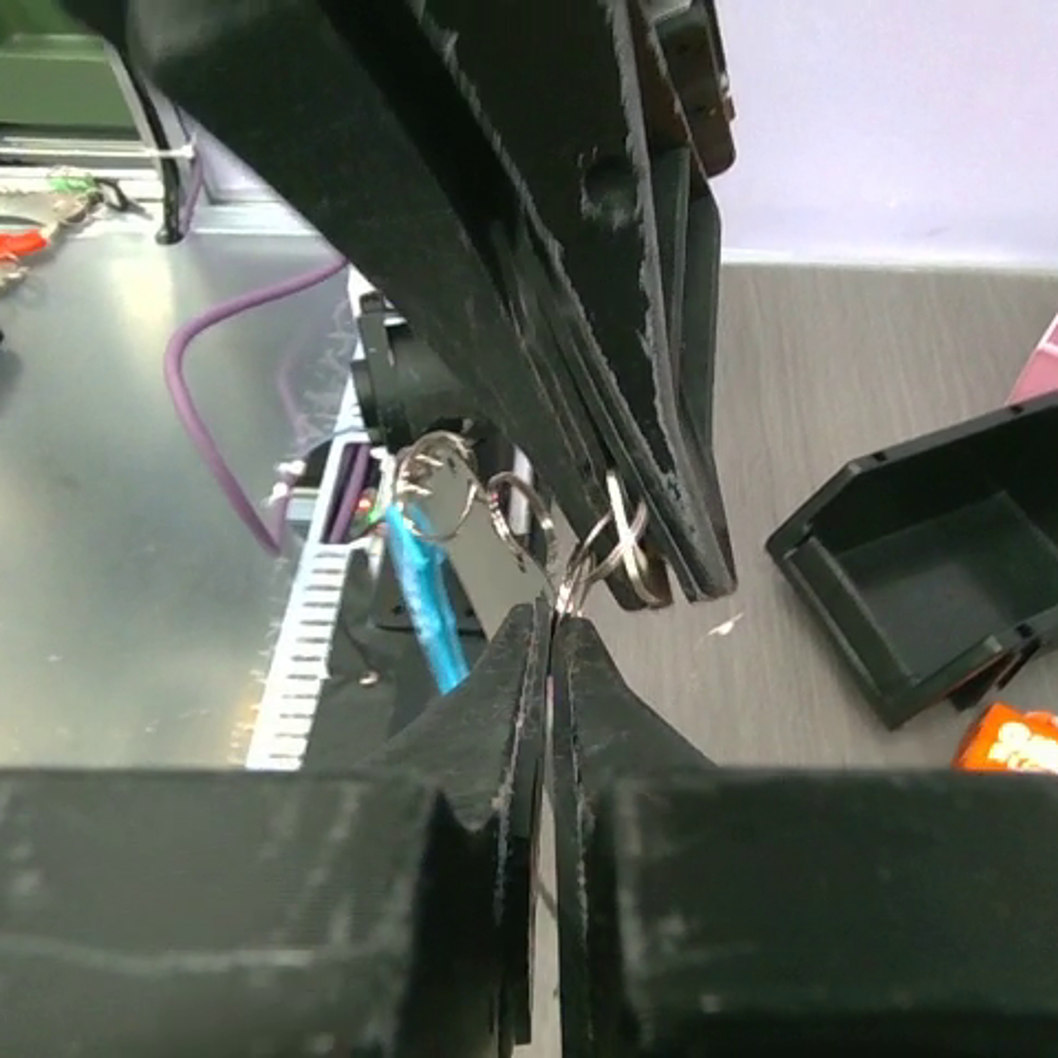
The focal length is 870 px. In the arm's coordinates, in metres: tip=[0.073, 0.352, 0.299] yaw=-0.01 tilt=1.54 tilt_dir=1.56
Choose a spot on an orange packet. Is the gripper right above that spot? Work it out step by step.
Orange packet: at (1010, 739)
Spot straight below the gripper: (556, 975)
Gap right in the image ≈ 0.214 m
Gap up in the image ≈ 0.098 m
Image right, in the arm's axes = (cos(yaw), sin(yaw)) = (cos(-0.01), sin(-0.01)) = (1.000, -0.010)
Image up, in the arm's axes = (-sin(yaw), cos(yaw)) = (0.010, 1.000)
Move = gap right × image right + gap up × image up = 0.214 × (1.000, -0.010) + 0.098 × (0.010, 1.000) = (0.215, 0.096) m
Target = tip + move = (0.073, 0.352) + (0.215, 0.096) = (0.288, 0.448) m
Length of the move = √(0.215² + 0.096²) = 0.235 m
Lined up (within 0.02 m)? 0.235 ≥ 0.02, so no
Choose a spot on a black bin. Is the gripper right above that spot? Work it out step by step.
Black bin: at (999, 538)
Spot straight below the gripper: (556, 975)
Gap right in the image ≈ 0.256 m
Gap up in the image ≈ 0.232 m
Image right, in the arm's axes = (cos(yaw), sin(yaw)) = (cos(-0.01), sin(-0.01)) = (1.000, -0.010)
Image up, in the arm's axes = (-sin(yaw), cos(yaw)) = (0.010, 1.000)
Move = gap right × image right + gap up × image up = 0.256 × (1.000, -0.010) + 0.232 × (0.010, 1.000) = (0.258, 0.229) m
Target = tip + move = (0.073, 0.352) + (0.258, 0.229) = (0.331, 0.581) m
Length of the move = √(0.258² + 0.229²) = 0.345 m
Lined up (within 0.02 m)? 0.345 ≥ 0.02, so no
